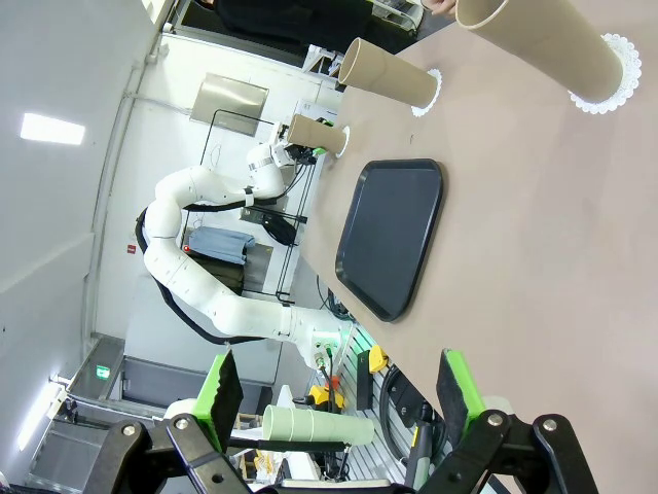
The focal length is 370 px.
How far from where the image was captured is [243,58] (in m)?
3.963

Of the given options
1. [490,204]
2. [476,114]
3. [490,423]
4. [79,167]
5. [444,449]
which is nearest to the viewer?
[490,423]

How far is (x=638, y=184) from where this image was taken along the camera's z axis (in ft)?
0.759

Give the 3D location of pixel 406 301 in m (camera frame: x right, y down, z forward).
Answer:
(0.110, 0.059, 0.535)

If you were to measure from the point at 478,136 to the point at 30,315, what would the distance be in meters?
3.664

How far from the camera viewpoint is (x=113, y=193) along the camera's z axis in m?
3.916

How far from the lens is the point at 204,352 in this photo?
433.1cm

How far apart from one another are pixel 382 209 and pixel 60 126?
3.192 meters

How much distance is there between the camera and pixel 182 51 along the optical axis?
3790 mm

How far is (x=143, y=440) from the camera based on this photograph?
0.311 feet

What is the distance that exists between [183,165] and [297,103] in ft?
5.056

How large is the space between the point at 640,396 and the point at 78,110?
3866mm

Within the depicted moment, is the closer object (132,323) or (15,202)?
(15,202)

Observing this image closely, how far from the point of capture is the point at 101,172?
355.8 centimetres

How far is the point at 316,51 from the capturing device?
3034mm

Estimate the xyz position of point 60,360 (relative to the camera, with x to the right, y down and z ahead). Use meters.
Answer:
(-2.987, 1.105, 3.258)

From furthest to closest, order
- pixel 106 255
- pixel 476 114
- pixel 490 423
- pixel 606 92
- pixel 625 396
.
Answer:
pixel 106 255, pixel 476 114, pixel 606 92, pixel 625 396, pixel 490 423

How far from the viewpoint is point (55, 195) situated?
8.863ft

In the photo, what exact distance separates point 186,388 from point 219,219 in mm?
2360

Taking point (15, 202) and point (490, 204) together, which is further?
point (15, 202)

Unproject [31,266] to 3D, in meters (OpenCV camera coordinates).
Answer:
(-2.616, 0.048, 2.521)

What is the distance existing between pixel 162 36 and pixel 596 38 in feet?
15.990
